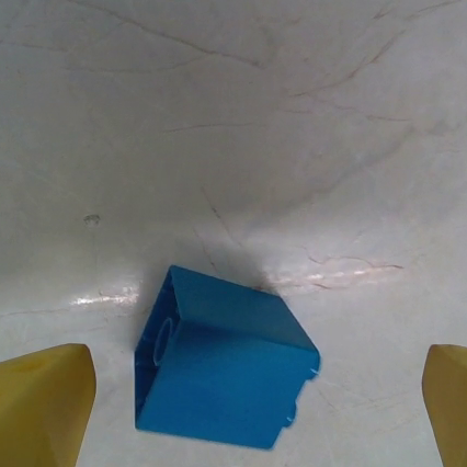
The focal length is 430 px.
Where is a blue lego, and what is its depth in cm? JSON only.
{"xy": [226, 360], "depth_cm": 10.3}
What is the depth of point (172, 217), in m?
0.123
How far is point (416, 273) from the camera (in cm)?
15.2
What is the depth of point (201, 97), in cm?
11.7
